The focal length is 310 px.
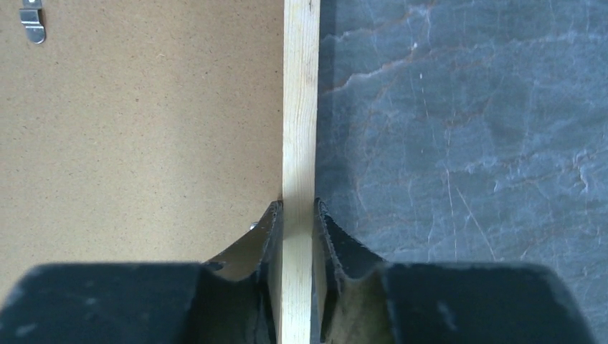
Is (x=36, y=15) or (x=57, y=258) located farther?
(x=57, y=258)

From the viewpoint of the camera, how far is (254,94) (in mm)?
151

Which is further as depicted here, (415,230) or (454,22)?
(415,230)

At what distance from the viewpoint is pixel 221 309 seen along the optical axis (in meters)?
0.04

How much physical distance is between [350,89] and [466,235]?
0.334ft

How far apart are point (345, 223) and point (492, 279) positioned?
0.443 feet

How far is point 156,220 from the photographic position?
6.43 inches

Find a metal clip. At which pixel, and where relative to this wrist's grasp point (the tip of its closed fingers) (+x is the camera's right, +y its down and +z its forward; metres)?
(31, 21), offset (-0.124, -0.087, -0.007)

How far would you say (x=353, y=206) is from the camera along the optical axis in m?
0.17

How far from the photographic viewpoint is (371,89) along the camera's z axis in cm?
15.3

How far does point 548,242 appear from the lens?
171mm

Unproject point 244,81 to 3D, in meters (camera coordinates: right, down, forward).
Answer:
(-0.028, -0.044, 0.149)

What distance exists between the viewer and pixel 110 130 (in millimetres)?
153

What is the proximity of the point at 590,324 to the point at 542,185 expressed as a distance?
0.09 metres

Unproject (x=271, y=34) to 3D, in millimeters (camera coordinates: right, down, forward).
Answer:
(-15, -65, 144)

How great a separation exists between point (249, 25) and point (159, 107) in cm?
5.9

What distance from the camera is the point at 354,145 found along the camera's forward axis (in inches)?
6.23
